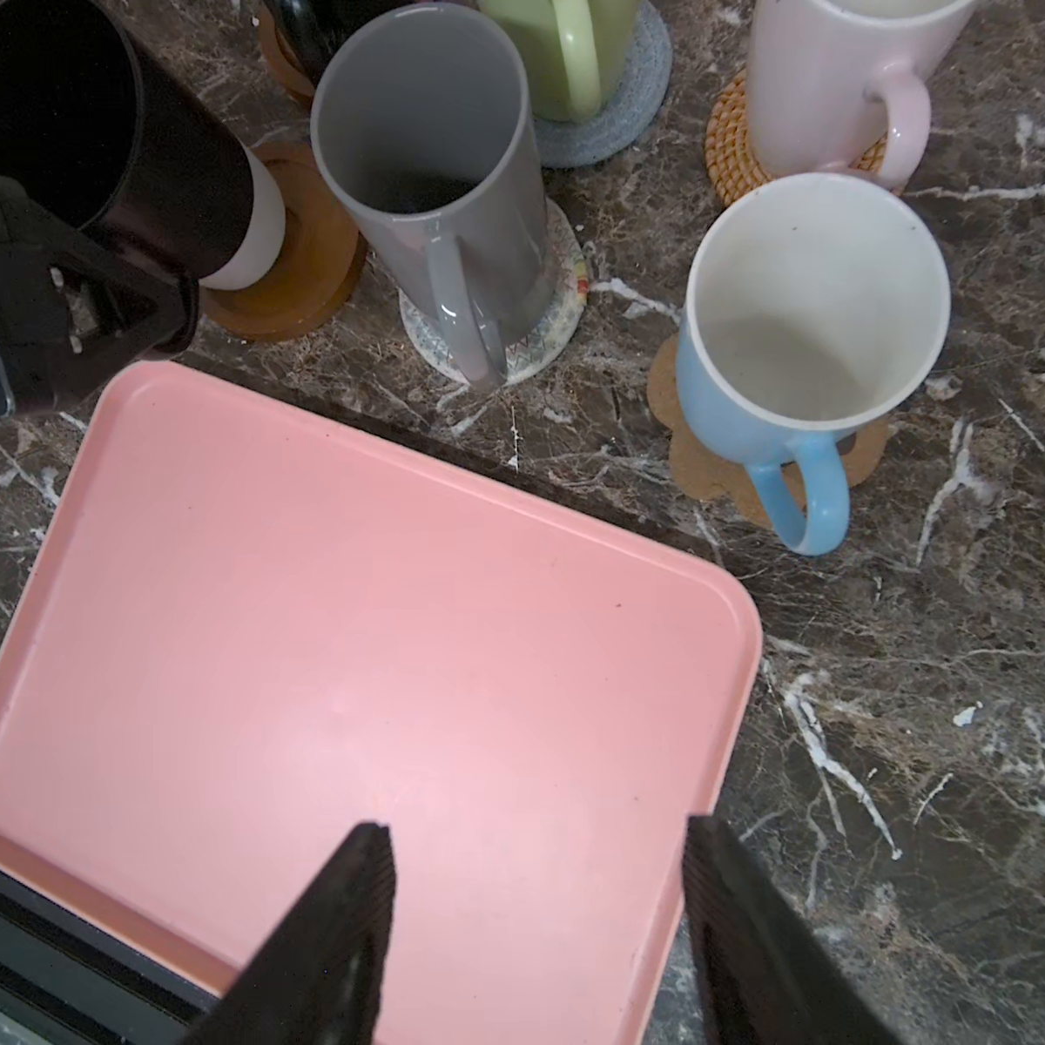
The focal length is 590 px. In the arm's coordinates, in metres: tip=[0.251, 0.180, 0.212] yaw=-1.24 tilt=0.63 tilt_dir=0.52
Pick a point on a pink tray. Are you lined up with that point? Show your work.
Pink tray: pixel (338, 634)
Where the gripper would land, going straight down: (593, 696)
Gap right in the picture ≈ -0.135 m
Gap up in the picture ≈ 0.026 m
Picture right, in the arm's axes = (cos(yaw), sin(yaw)) = (cos(-1.24), sin(-1.24)) = (0.325, -0.946)
Picture up, in the arm's axes = (-sin(yaw), cos(yaw)) = (0.946, 0.325)
Move = gap right × picture right + gap up × picture up = -0.135 × (0.325, -0.946) + 0.026 × (0.946, 0.325) = (-0.019, 0.136) m
New position = tip + move = (0.251, 0.180) + (-0.019, 0.136) = (0.232, 0.316) m
Length of the move = √((-0.019)² + 0.136²) = 0.137 m
Lined up (within 0.02 m)? 0.137 ≥ 0.02, so no
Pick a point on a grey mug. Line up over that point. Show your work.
Grey mug: pixel (428, 180)
Where the gripper would land, going straight down: (593, 696)
Gap right in the picture ≈ -0.078 m
Gap up in the picture ≈ 0.233 m
Picture right, in the arm's axes = (cos(yaw), sin(yaw)) = (cos(-1.24), sin(-1.24)) = (0.325, -0.946)
Picture up, in the arm's axes = (-sin(yaw), cos(yaw)) = (0.946, 0.325)
Move = gap right × picture right + gap up × picture up = -0.078 × (0.325, -0.946) + 0.233 × (0.946, 0.325) = (0.195, 0.150) m
New position = tip + move = (0.251, 0.180) + (0.195, 0.150) = (0.446, 0.330) m
Length of the move = √(0.195² + 0.150²) = 0.246 m
Lined up before moving (within 0.02 m)? 0.246 ≥ 0.02, so no
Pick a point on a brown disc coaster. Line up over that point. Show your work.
Brown disc coaster: pixel (304, 273)
Where the gripper would land, going straight down: (593, 696)
Gap right in the picture ≈ -0.162 m
Gap up in the picture ≈ 0.215 m
Picture right, in the arm's axes = (cos(yaw), sin(yaw)) = (cos(-1.24), sin(-1.24)) = (0.325, -0.946)
Picture up, in the arm's axes = (-sin(yaw), cos(yaw)) = (0.946, 0.325)
Move = gap right × picture right + gap up × picture up = -0.162 × (0.325, -0.946) + 0.215 × (0.946, 0.325) = (0.151, 0.223) m
New position = tip + move = (0.251, 0.180) + (0.151, 0.223) = (0.402, 0.403) m
Length of the move = √(0.151² + 0.223²) = 0.269 m
Lined up before moving (within 0.02 m)? 0.269 ≥ 0.02, so no
